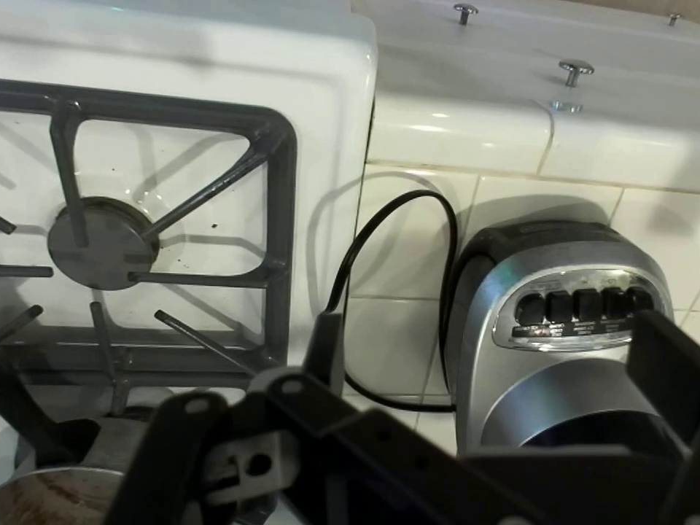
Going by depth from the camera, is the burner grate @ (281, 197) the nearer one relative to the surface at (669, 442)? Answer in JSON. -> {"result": false}
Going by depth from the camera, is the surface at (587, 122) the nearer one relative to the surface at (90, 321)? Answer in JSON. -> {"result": true}
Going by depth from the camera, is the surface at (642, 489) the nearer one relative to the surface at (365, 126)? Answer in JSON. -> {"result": true}
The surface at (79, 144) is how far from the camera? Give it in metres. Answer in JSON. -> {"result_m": 0.376}
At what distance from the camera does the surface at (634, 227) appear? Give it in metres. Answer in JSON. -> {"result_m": 0.399}
